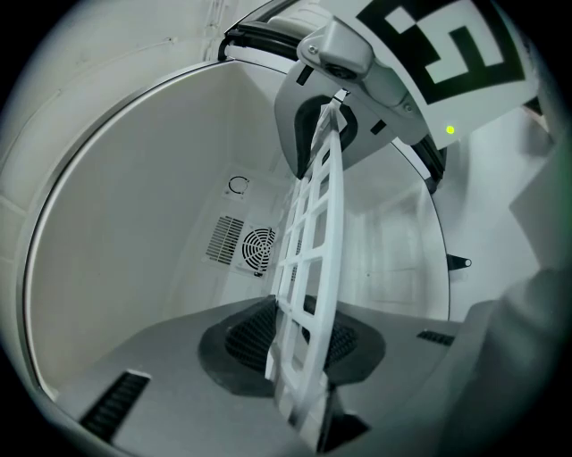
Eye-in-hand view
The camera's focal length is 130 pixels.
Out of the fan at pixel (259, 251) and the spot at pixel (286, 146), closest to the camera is the spot at pixel (286, 146).
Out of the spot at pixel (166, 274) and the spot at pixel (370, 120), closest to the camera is the spot at pixel (370, 120).
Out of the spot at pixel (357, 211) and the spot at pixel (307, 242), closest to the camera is the spot at pixel (307, 242).
